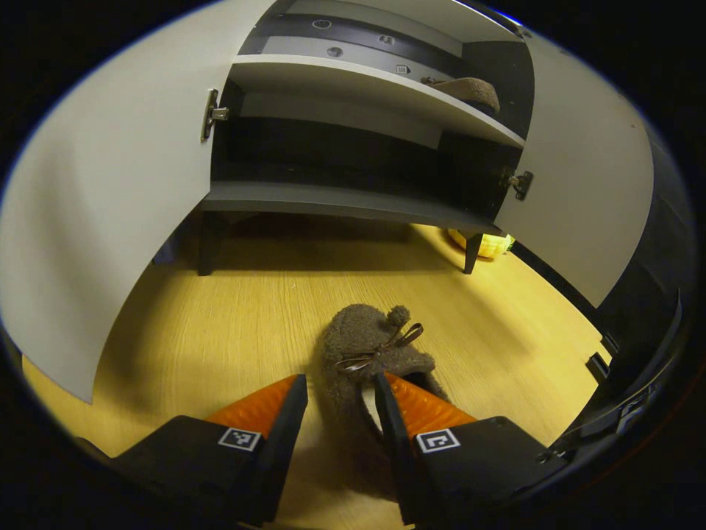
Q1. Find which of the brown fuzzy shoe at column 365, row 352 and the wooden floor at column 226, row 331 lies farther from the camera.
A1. The wooden floor.

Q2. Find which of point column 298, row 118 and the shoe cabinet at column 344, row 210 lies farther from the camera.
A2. Point column 298, row 118.

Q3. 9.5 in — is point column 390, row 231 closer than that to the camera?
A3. No.

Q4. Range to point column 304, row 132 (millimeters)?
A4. Approx. 438 mm.

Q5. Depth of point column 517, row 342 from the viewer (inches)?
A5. Approx. 11.1 in.

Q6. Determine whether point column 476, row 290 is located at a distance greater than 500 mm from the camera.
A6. No.

